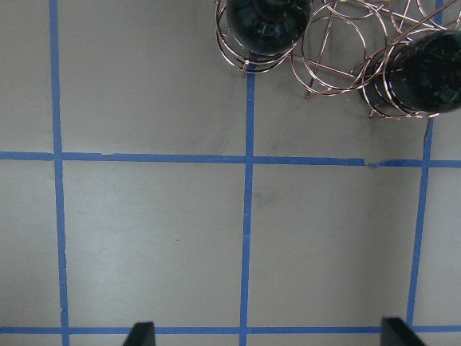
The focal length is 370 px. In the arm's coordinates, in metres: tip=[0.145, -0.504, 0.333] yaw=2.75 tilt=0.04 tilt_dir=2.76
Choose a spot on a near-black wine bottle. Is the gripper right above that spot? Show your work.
Near-black wine bottle: pixel (266, 27)
Going straight down, the gripper lands at: (237, 212)
Offset right in the picture ~ 0.019 m
Offset up in the picture ~ 0.176 m
Picture right, in the arm's axes = (cos(yaw), sin(yaw)) = (cos(2.75), sin(2.75)) = (-0.924, 0.382)
Picture up, in the arm's axes = (-sin(yaw), cos(yaw)) = (-0.382, -0.924)
Move = offset right * picture right + offset up * picture up = 0.019 * (-0.924, 0.382) + 0.176 * (-0.382, -0.924) = (-0.085, -0.155) m
New position = tip + move = (0.145, -0.504) + (-0.085, -0.155) = (0.060, -0.659) m
Distance to move = sqrt((-0.085)**2 + (-0.155)**2) = 0.177 m
Lined up (within 0.02 m)? 0.177 >= 0.02, so no
